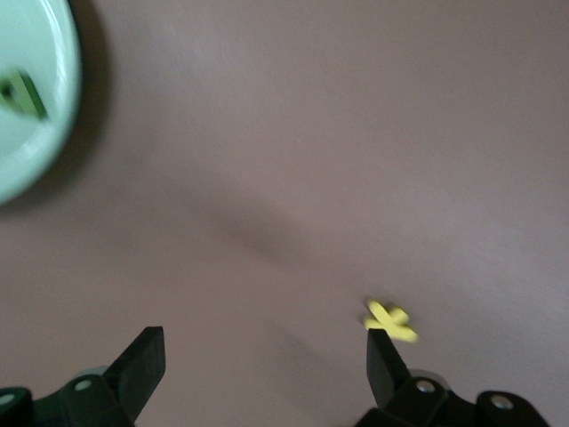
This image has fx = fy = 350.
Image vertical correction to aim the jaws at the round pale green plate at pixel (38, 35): up
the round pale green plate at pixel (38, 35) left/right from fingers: 6.0 inches left
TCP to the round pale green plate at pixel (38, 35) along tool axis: 2.9 inches
